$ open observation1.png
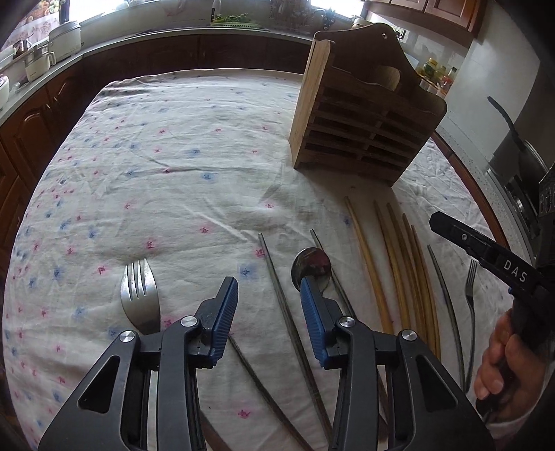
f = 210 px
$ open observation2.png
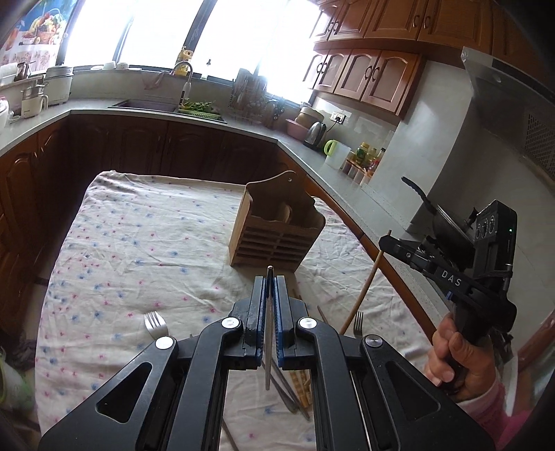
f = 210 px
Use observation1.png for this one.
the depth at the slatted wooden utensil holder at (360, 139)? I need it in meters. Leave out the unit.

0.191

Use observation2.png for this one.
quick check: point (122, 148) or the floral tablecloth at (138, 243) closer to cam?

floral tablecloth at (138, 243)

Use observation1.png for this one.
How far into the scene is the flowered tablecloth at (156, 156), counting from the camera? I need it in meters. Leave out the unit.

0.198

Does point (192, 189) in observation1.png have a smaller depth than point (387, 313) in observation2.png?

Yep.

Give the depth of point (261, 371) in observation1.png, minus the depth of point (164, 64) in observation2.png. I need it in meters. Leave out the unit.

-1.173

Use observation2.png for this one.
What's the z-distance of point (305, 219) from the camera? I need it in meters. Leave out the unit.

0.427

